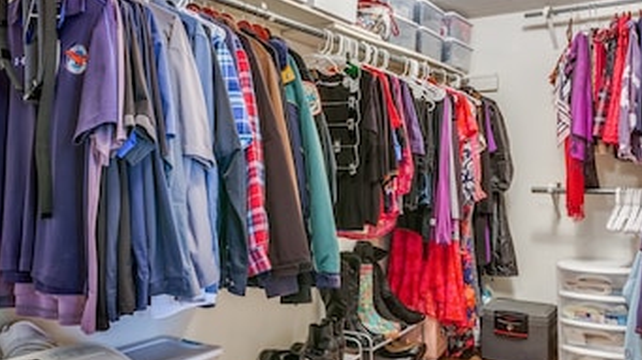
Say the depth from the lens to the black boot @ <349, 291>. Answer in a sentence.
The picture puts the black boot @ <349, 291> at a depth of 9.6 ft.
